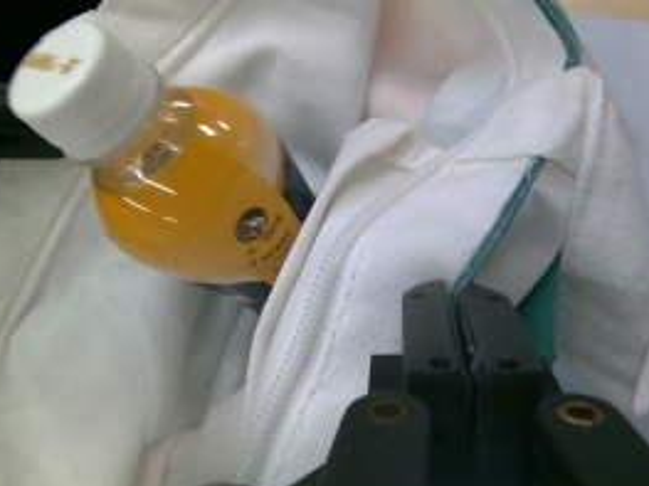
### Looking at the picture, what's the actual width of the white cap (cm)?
Maybe 3.1 centimetres.

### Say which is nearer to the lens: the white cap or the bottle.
The white cap, I think.

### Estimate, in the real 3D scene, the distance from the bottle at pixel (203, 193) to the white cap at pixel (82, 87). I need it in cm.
Somewhere around 3.7 centimetres.

